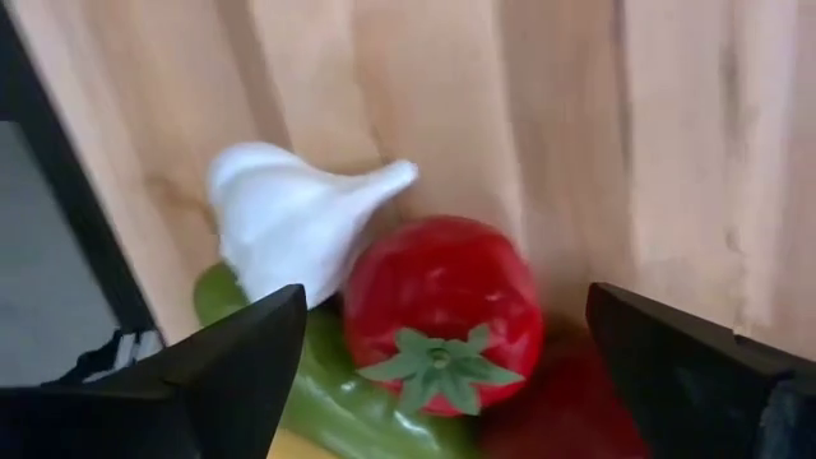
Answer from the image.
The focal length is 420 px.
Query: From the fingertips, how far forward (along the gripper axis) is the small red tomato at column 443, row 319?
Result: Around 11 millimetres to go.
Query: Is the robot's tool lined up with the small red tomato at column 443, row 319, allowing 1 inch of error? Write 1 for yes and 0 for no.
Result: 1
